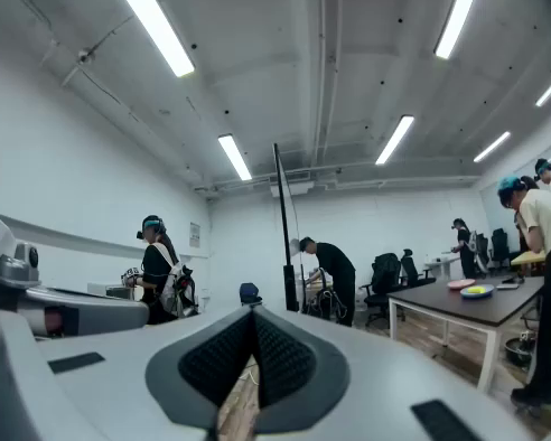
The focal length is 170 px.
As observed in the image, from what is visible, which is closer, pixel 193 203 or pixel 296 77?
pixel 296 77

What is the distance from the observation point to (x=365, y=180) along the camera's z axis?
12.739ft

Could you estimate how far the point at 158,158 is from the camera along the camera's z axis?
2.748m

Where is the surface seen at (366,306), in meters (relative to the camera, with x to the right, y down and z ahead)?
(2.138, 1.944, 3.473)

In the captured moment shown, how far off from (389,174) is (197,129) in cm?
461.9

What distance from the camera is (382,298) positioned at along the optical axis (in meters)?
2.684

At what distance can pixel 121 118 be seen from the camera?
170.0 centimetres

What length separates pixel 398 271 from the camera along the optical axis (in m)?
2.729

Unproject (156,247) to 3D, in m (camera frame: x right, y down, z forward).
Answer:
(-0.942, 0.220, 1.138)

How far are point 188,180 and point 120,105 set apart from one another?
223.6cm

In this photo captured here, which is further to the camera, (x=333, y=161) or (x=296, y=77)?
(x=333, y=161)

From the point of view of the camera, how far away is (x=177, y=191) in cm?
334.1

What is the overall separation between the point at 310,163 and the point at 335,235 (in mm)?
1824

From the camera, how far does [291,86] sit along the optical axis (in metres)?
2.224

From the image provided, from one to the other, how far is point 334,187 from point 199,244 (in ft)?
12.047

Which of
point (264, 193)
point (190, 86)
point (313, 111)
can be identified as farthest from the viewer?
point (264, 193)

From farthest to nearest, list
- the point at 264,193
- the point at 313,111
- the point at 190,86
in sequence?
the point at 264,193 → the point at 313,111 → the point at 190,86

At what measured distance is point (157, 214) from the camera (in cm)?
269.8

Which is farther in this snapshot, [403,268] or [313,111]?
[403,268]

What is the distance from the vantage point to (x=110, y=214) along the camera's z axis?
68.41 inches

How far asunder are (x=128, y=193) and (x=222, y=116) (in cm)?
202.0

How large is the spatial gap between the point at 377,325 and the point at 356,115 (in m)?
3.928

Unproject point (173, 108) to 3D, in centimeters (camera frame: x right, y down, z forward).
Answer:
(-155.3, -178.7, 206.8)
